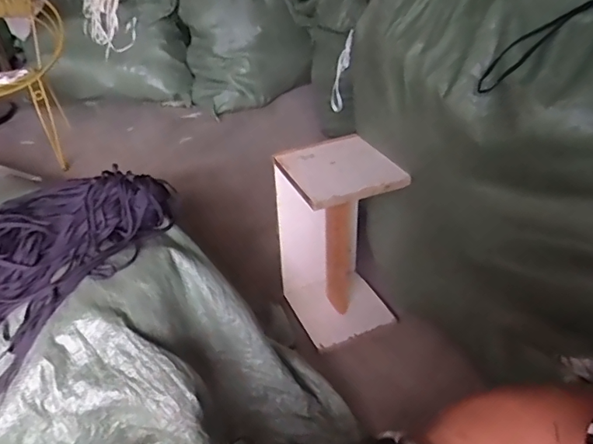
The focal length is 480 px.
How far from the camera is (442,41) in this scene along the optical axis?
749 mm

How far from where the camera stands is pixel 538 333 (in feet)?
2.729

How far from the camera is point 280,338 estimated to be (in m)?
1.127

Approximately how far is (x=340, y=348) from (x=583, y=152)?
25.33 inches

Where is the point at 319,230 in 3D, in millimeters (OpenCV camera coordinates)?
(55, 19, 1125)

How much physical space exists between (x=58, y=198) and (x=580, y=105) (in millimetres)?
842

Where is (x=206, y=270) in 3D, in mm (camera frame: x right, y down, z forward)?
(-168, 90, 892)

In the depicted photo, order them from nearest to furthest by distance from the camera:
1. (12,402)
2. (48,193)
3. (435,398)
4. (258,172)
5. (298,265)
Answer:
(12,402), (48,193), (435,398), (298,265), (258,172)

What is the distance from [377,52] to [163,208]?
0.494 metres

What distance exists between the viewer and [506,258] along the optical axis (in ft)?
2.724

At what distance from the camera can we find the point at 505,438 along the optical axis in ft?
0.999

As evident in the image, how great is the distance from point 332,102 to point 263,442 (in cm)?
105.7

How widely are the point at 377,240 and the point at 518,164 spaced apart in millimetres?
467

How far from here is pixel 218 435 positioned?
89.8cm

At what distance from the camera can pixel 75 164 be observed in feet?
6.461

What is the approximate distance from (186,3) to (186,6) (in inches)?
0.55

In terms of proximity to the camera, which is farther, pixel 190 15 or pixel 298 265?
pixel 190 15

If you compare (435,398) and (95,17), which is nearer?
(435,398)

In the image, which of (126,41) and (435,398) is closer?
(435,398)

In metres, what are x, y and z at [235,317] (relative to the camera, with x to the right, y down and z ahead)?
(-0.114, 0.180, 0.900)

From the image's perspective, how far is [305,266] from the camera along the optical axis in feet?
3.936

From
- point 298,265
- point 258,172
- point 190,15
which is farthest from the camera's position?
point 190,15

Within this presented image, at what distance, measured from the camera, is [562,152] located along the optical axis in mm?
641
